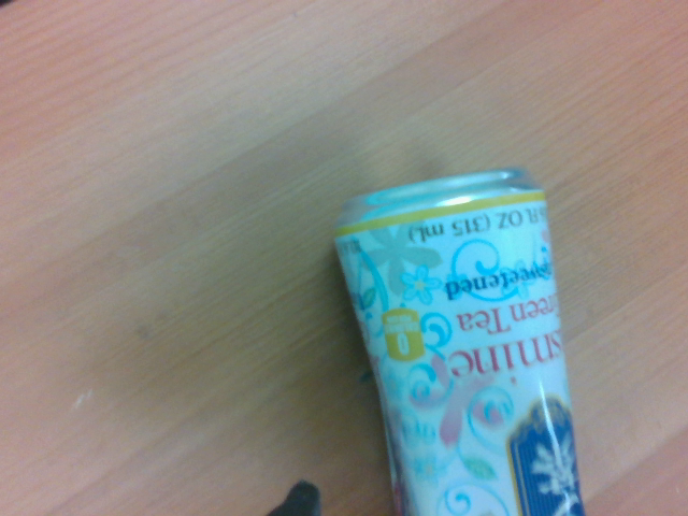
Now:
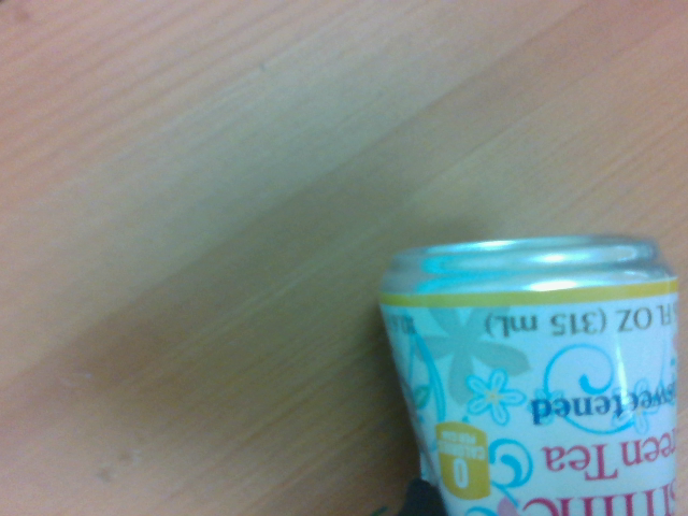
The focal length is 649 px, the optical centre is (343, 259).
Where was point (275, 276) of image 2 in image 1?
[297, 172]
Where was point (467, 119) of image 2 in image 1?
[450, 52]
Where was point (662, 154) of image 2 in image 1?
[606, 86]
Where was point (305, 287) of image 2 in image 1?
[320, 181]
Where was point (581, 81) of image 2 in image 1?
[541, 25]
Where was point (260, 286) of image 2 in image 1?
[285, 179]
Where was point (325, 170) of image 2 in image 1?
[337, 89]
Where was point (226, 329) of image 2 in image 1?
[257, 212]
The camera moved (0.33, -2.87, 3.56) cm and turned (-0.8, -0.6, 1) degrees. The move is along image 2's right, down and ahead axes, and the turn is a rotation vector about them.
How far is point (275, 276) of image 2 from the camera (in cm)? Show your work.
Same point in image 1: (297, 172)
Lens distortion: small
Corrected for the turn = (297, 172) rotated by (0.8, 0.6, -1) degrees = (302, 164)
Parallax in y = 164 - 276 = -112 px
Pixels from centre = 164 - 259 = -95 px
Depth = (focal length * move down - pixels from centre * move ahead) / parallax = (649 * (-2.87) - (-95) * 3.56) / (-112) = (-1862.63 - (-338.2)) / (-112) = -1524.43 / (-112) = 13.6 cm
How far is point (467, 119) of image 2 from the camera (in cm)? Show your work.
Same point in image 1: (450, 52)
Lens distortion: small
Corrected for the turn = (450, 52) rotated by (0.8, 0.6, -1) degrees = (454, 40)
Parallax in y = 40 - 119 = -79 px
Pixels from centre = 40 - 259 = -219 px
Depth = (focal length * move down - pixels from centre * move ahead) / parallax = (649 * (-2.87) - (-219) * 3.56) / (-79) = (-1862.63 - (-779.64)) / (-79) = -1082.99 / (-79) = 13.7 cm
